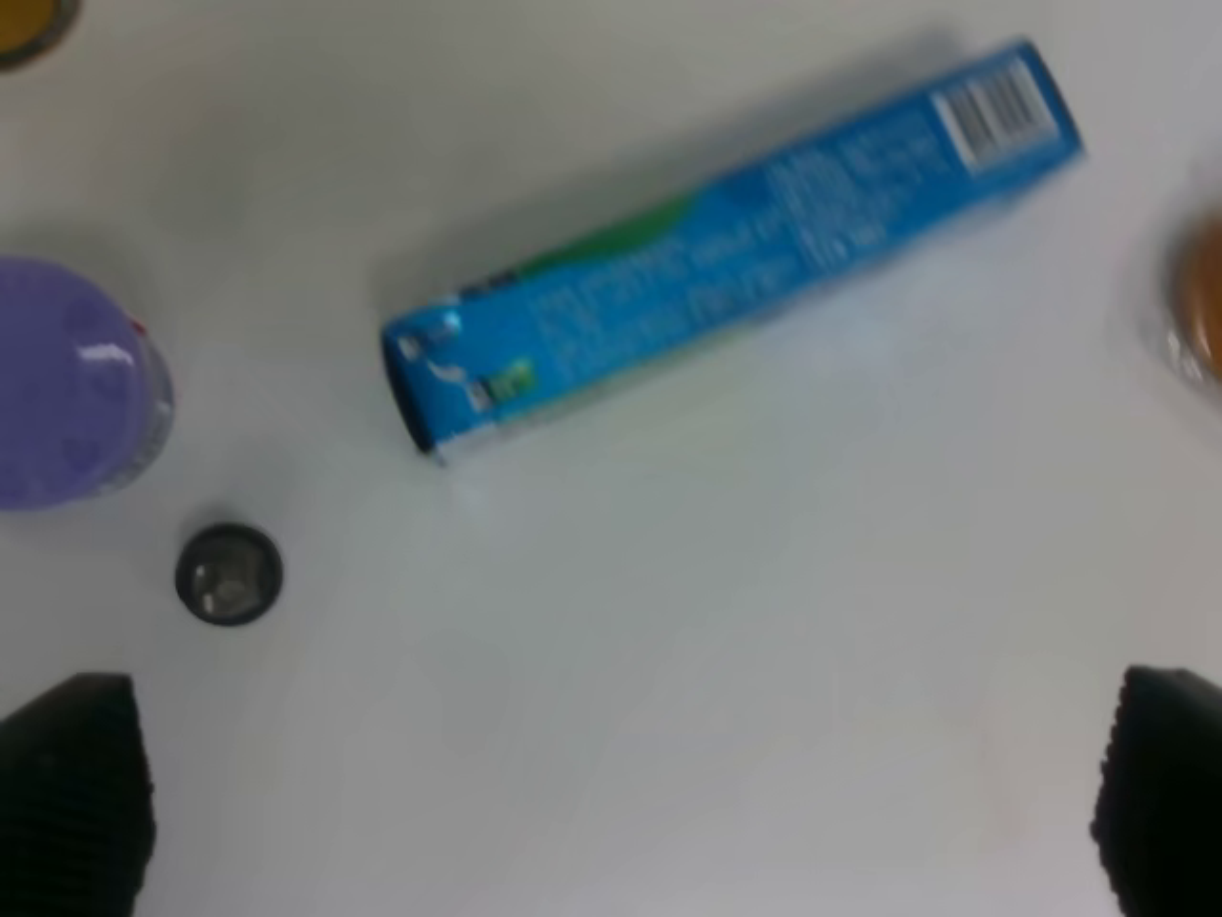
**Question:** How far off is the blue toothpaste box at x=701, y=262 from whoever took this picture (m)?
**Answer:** Approximately 0.367 metres

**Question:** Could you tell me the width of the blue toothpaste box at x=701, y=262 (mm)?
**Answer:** Approximately 44 millimetres

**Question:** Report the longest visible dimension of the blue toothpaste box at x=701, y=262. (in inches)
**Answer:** Approximately 9.1 inches

